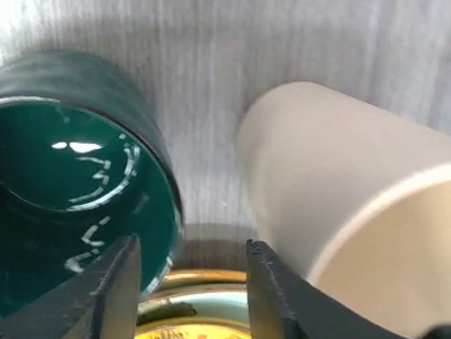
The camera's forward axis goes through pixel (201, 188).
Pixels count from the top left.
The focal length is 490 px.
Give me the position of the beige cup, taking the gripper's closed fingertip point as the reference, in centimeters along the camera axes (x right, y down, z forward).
8.6, -0.2, 3.0
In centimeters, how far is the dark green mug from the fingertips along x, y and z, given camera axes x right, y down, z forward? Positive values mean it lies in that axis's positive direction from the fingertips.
-6.9, -2.8, 7.6
